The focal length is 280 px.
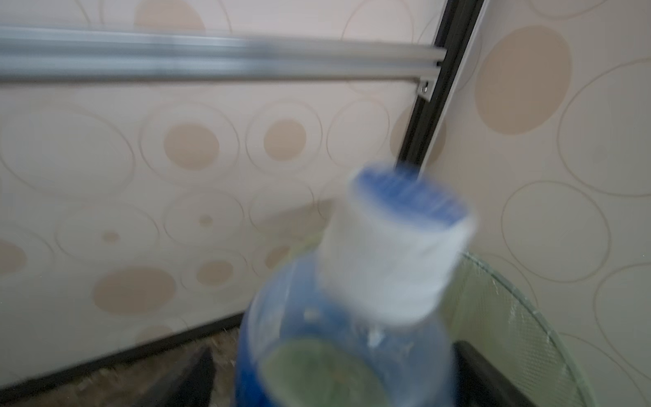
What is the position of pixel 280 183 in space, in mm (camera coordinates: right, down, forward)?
(-66, -28, 408)

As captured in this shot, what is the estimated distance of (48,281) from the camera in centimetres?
36.0

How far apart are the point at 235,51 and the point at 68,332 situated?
1.513ft

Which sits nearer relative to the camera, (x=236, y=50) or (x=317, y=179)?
(x=236, y=50)

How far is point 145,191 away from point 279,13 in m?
0.246

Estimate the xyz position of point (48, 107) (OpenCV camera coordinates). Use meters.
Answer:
(-0.252, -0.082, 0.254)

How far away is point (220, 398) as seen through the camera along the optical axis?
418mm

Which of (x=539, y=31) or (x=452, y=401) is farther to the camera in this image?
(x=539, y=31)

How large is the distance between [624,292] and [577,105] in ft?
0.554

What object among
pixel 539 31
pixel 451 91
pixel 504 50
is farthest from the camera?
pixel 451 91

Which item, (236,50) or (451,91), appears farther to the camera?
(451,91)

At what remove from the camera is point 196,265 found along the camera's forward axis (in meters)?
0.443

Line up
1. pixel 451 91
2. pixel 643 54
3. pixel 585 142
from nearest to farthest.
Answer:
1. pixel 643 54
2. pixel 585 142
3. pixel 451 91

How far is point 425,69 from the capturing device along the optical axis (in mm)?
347

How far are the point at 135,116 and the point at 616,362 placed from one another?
0.529 meters

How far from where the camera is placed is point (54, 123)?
263 millimetres

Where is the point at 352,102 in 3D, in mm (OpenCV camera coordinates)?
(37, -128, 372)

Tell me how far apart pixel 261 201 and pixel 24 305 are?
0.325 m

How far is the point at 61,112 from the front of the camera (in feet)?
0.855

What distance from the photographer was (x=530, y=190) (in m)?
0.309

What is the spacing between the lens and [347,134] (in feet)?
1.313

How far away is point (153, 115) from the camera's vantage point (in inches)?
11.47

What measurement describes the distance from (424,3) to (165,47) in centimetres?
29.1
